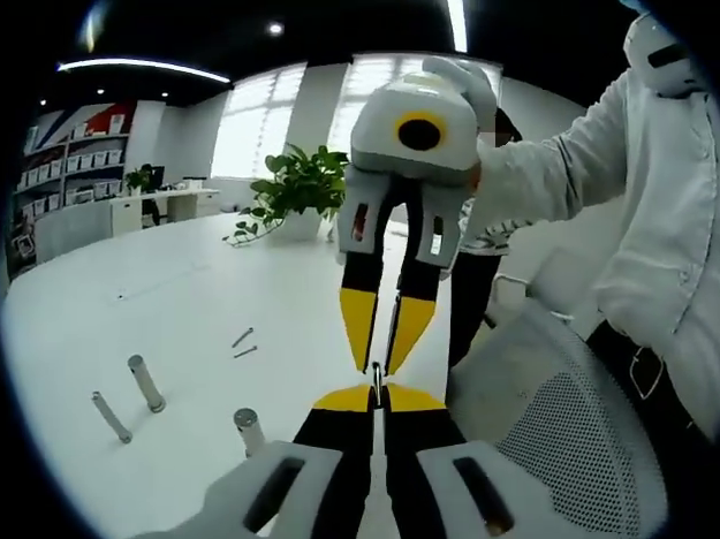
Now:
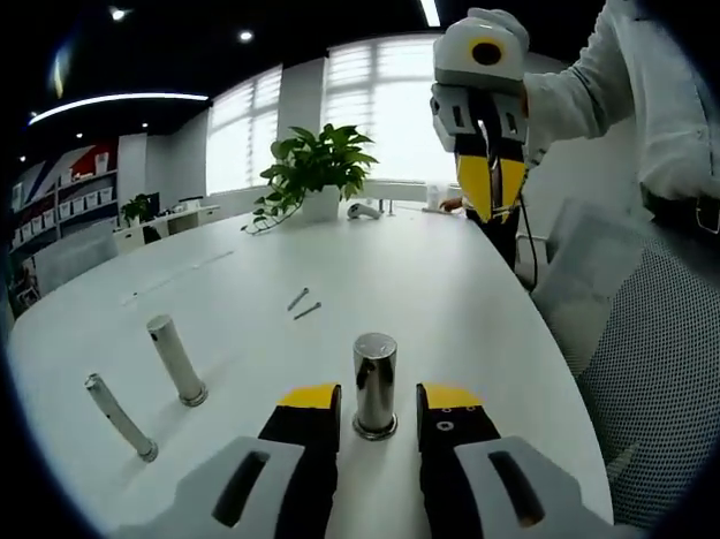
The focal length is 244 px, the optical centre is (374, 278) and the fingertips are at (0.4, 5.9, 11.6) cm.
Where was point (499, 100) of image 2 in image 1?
[429, 195]
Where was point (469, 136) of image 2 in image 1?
[364, 256]
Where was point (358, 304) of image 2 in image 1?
[296, 351]
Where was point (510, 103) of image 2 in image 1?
[444, 201]
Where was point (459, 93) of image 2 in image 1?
[376, 183]
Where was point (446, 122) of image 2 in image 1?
[342, 229]
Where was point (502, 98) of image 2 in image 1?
[435, 192]
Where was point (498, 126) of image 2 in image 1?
[418, 233]
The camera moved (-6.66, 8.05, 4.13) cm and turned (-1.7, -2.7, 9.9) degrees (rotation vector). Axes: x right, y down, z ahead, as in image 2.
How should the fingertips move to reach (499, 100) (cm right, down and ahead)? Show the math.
In image 1: (429, 195)
Lens distortion: too large to triangulate
Depth ~ 14.4 cm
Right of the camera ~ 10.5 cm
Down from the camera ~ -15.0 cm
From the fingertips = (right, down, depth) - fingertips = (10.5, -15.0, 14.4) - (0.4, 5.9, 11.6) = (10.1, -20.9, 2.8) cm
Between the fingers? no
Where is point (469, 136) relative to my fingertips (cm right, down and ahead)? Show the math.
In image 1: (364, 256)
Lens distortion: too large to triangulate
Depth ~ 14.9 cm
Right of the camera ~ 7.1 cm
Down from the camera ~ -10.6 cm
From the fingertips = (right, down, depth) - fingertips = (7.1, -10.6, 14.9) - (0.4, 5.9, 11.6) = (6.7, -16.5, 3.3) cm
Between the fingers? no
